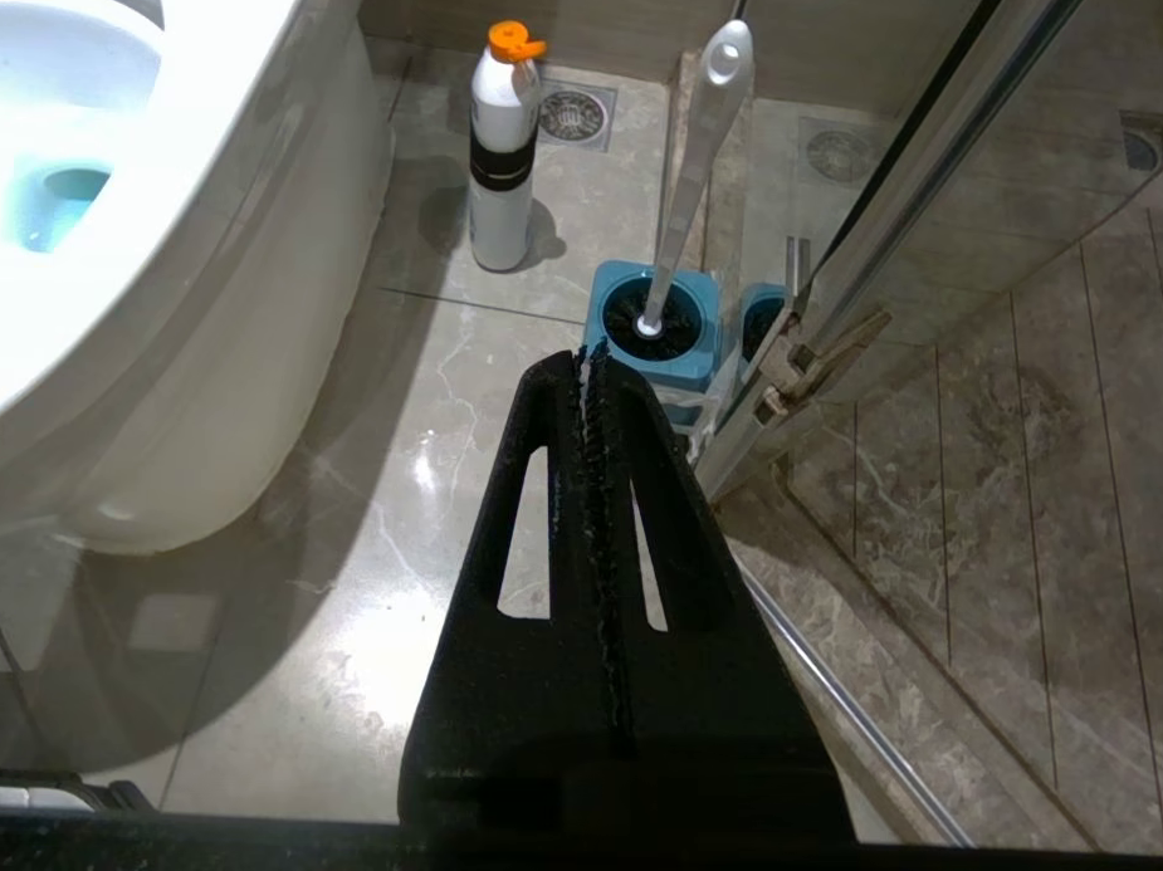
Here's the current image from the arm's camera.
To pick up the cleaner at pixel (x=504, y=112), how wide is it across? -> 56mm
